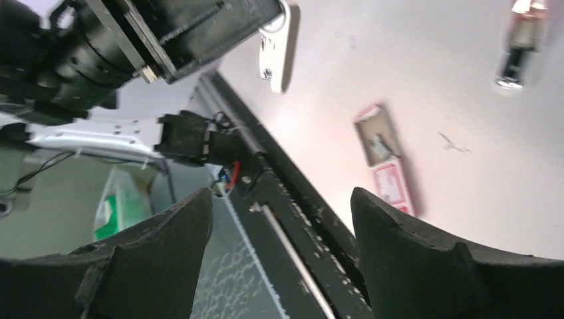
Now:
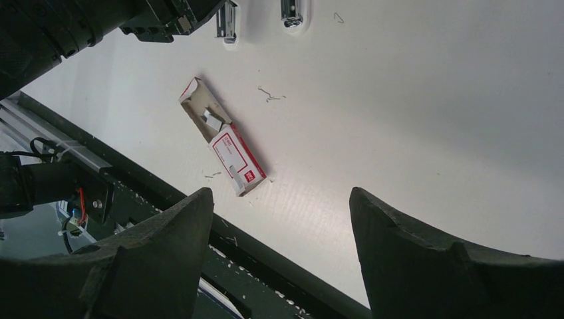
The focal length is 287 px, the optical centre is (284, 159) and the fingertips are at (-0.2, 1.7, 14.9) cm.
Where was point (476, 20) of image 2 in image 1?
out of view
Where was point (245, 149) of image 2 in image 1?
[407, 185]
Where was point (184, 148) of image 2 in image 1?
[341, 162]
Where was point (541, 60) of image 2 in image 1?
out of view
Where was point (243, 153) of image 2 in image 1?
[404, 188]
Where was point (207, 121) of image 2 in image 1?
[373, 146]
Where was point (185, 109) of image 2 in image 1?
[354, 129]
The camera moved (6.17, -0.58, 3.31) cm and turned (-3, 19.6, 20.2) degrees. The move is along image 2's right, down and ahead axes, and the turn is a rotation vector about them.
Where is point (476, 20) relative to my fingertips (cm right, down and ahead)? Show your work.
In image 1: out of view, so can't triangulate
Depth ≈ 20.5 cm
Right of the camera ≈ 13.9 cm
Down from the camera ≈ -10.1 cm
Offset = (right, down, depth) − fingertips = (13.9, -10.1, 20.5) − (-0.2, 1.7, 14.9) = (14.1, -11.8, 5.6) cm
Between the fingers? no
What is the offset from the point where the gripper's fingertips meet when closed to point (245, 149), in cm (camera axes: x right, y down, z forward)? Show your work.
In image 1: (407, 185)
Lens distortion: small
With the camera's turn undone = (407, 185) rotated by (3, -19.6, -20.2) degrees = (303, 144)
Parallax in x = 303 − 245 = 58 px
Pixels from centre = 303 − 284 = 19 px
Depth = (focal length × move right − pixels from centre × move ahead) ÷ parallax = (287 × 6.17 − 19 × 3.31) ÷ 58 = (1770.79 − 62.89) ÷ 58 = 1707.9 ÷ 58 = 29.4 cm
Right of the camera = (x − centre x) × depth ÷ focal length = (245 − 284) × 29.4 ÷ 287 = -4.0 cm
Down from the camera = (y − centre y) × depth ÷ focal length = (149 − 159) × 29.4 ÷ 287 = -1.0 cm
Offset = (right, down, depth) − fingertips = (-4.0, -1.0, 29.4) − (-0.2, 1.7, 14.9) = (-3.8, -2.7, 14.5) cm
Between the fingers? no
